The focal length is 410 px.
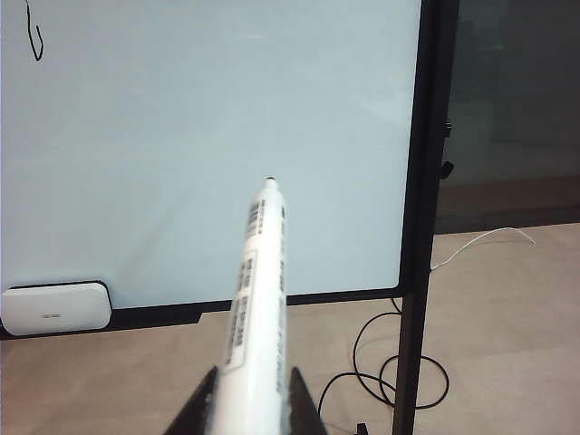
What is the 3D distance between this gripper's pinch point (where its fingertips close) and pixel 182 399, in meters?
1.36

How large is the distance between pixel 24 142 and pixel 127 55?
15.5 centimetres

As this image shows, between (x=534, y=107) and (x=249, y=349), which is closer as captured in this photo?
(x=249, y=349)

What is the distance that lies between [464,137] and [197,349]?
1558 mm

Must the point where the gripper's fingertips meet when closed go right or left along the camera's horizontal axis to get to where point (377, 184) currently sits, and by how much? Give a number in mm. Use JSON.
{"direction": "right", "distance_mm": 113}

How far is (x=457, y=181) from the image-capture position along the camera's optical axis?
6.946 feet

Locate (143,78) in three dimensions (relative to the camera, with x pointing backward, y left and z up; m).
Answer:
(-0.450, 0.165, 0.150)

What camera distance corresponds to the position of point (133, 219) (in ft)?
1.67

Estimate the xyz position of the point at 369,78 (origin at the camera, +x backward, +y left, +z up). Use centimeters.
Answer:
(-47.2, -8.5, 15.7)

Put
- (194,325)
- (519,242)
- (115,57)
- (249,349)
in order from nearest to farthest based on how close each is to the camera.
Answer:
1. (249,349)
2. (115,57)
3. (194,325)
4. (519,242)

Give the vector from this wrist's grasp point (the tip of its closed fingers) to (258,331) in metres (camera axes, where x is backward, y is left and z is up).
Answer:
(-0.001, 0.000, 0.010)

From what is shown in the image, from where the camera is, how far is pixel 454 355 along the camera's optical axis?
1417 mm

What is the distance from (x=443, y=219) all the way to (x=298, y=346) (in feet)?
3.75

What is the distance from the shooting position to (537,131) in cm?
206.3

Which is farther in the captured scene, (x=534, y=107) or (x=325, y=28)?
(x=534, y=107)

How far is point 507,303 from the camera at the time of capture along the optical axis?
1.68m

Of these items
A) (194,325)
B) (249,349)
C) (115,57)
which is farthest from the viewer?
(194,325)

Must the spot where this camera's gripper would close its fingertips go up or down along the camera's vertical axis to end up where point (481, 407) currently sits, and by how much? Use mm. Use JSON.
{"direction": "down", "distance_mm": 523}

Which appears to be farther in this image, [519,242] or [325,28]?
[519,242]

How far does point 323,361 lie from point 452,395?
0.41 meters

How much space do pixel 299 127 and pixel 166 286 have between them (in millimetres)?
273

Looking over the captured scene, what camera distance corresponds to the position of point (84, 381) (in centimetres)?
137.8

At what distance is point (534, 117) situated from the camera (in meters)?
2.03

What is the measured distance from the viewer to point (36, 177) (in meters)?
0.48

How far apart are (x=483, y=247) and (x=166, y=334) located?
157.2 cm

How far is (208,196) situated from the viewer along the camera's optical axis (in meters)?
0.51

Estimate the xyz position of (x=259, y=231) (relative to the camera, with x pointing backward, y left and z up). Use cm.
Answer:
(-13.4, 1.2, -0.5)
